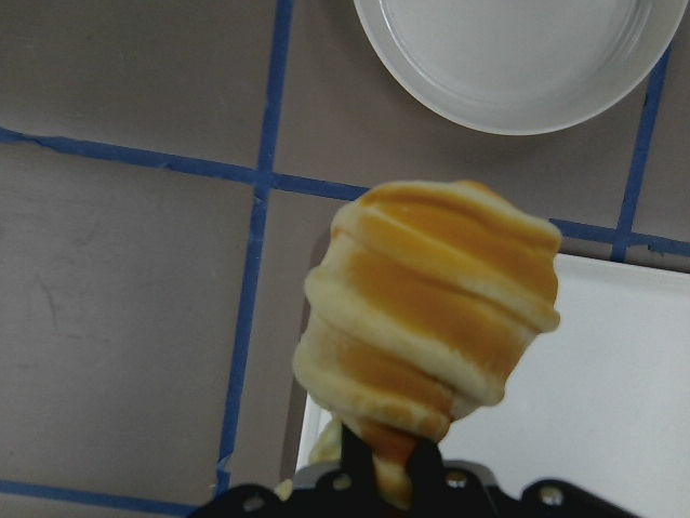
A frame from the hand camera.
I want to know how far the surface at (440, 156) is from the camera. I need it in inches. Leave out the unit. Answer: 12.5
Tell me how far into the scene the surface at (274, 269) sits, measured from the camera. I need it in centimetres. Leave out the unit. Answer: 32.8
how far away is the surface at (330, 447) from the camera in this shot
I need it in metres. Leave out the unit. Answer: 0.125
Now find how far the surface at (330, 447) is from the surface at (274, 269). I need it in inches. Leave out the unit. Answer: 8.3
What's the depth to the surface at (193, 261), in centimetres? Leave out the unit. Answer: 32.6
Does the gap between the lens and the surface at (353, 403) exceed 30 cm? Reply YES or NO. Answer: NO
